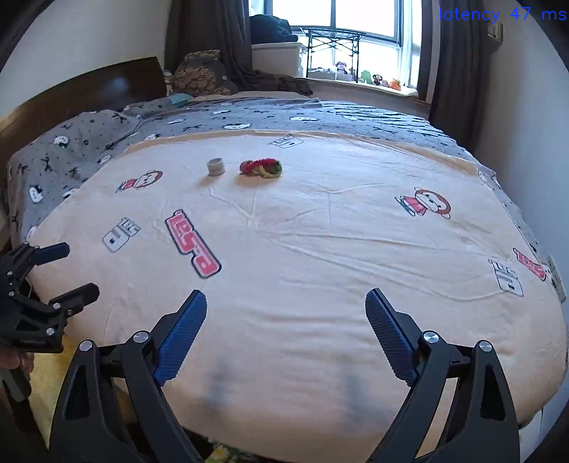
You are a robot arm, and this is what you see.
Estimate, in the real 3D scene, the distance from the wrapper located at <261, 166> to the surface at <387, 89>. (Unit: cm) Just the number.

153.8

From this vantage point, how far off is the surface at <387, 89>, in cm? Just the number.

124.7

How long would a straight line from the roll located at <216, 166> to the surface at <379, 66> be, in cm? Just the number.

234.2

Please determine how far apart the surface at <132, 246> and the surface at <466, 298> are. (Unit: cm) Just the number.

44.0

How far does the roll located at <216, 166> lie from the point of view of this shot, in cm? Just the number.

38.6

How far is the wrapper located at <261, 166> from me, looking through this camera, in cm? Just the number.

37.2

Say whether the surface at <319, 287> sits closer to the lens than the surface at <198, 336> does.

no

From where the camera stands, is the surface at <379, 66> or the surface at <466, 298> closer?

surface at <466, 298>

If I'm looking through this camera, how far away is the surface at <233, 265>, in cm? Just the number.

23.6

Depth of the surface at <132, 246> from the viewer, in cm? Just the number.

25.7

